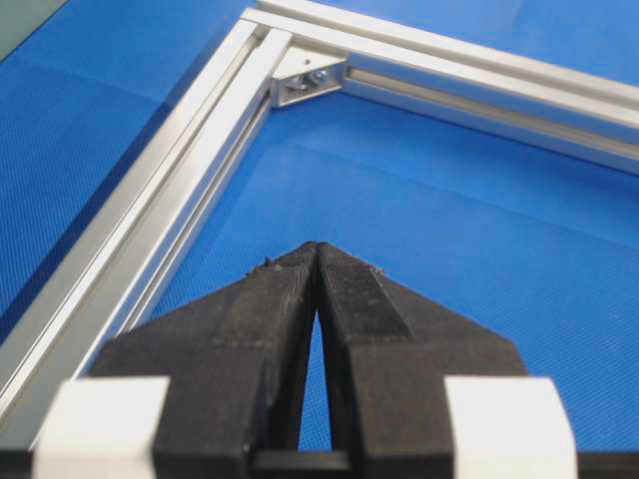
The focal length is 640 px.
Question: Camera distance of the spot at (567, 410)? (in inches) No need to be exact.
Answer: 9 inches

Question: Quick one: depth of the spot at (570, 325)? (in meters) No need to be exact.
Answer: 0.25 meters

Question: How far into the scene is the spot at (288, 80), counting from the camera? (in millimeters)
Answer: 300 millimeters

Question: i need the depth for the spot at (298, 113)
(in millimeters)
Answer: 315 millimeters

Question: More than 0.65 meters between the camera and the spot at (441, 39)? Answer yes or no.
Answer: no

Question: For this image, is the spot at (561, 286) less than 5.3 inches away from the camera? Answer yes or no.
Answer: no

